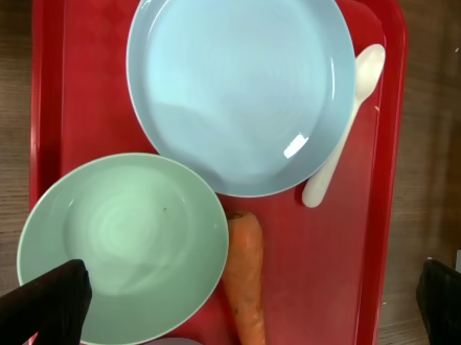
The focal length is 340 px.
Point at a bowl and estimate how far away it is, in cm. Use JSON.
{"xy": [129, 215], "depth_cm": 24.2}
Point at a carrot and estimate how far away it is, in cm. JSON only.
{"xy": [240, 277], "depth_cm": 25.0}
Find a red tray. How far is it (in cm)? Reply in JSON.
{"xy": [324, 261], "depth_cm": 32.4}
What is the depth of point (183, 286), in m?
0.238
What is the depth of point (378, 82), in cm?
32.8
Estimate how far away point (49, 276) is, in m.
0.080
